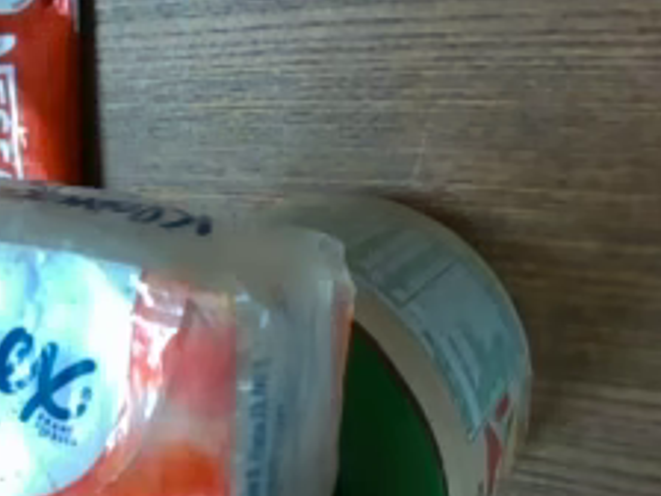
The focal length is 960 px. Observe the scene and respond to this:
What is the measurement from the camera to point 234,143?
190mm

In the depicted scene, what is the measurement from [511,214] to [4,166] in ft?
0.341

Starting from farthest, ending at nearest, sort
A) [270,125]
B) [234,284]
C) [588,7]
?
1. [270,125]
2. [588,7]
3. [234,284]

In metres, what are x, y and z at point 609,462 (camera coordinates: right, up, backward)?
(0.048, -0.038, -0.176)

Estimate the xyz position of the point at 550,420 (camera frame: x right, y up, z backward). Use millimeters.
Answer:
(39, -31, -179)

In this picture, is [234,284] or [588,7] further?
[588,7]

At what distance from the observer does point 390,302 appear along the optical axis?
132 mm

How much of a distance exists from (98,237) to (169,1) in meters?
0.117

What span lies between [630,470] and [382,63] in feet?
0.275

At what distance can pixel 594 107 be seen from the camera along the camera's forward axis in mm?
165

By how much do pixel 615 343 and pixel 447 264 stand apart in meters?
0.035

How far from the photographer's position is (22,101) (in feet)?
0.636

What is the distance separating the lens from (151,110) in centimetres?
19.5

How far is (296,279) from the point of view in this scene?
0.083m

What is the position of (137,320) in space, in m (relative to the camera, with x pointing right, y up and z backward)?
(-0.016, -0.006, -0.077)

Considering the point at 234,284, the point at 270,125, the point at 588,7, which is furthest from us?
the point at 270,125

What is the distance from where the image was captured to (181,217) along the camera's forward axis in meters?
0.092

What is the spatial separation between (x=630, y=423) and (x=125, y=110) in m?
0.114

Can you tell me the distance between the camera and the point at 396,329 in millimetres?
128

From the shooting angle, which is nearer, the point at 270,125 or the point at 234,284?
the point at 234,284

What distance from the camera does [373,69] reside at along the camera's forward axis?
0.177 meters

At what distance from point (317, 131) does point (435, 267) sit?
4.3cm
